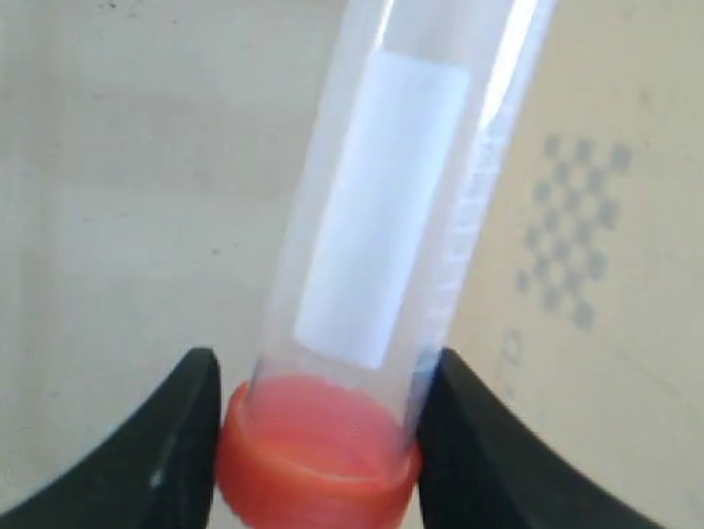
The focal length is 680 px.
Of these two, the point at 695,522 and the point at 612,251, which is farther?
the point at 612,251

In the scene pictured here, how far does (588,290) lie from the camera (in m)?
0.170

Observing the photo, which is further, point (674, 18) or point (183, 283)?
point (183, 283)

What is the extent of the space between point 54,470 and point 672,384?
200 millimetres

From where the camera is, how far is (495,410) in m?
0.097

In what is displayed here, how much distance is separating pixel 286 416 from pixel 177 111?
0.480ft

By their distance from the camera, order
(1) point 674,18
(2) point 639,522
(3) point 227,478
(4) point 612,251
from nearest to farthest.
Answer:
1. (2) point 639,522
2. (3) point 227,478
3. (1) point 674,18
4. (4) point 612,251

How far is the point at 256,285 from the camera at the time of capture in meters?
0.239

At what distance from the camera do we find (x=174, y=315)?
9.27 inches

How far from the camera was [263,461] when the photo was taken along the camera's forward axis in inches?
3.68

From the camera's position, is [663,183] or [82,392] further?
[82,392]

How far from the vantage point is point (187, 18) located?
0.207m

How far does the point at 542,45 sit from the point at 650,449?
9.9 centimetres

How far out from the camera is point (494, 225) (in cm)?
21.0

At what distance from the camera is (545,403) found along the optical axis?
7.33 inches

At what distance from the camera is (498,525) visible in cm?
7.5

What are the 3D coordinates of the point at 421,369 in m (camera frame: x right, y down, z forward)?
(0.011, 0.016, 0.109)

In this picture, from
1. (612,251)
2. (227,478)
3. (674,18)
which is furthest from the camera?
(612,251)

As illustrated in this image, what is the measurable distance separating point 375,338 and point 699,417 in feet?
0.263

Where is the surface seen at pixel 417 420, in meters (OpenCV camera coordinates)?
(0.010, 0.024, 0.107)

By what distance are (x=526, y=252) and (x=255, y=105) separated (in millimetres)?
98

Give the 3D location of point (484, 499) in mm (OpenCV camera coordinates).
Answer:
(15, 26, 81)
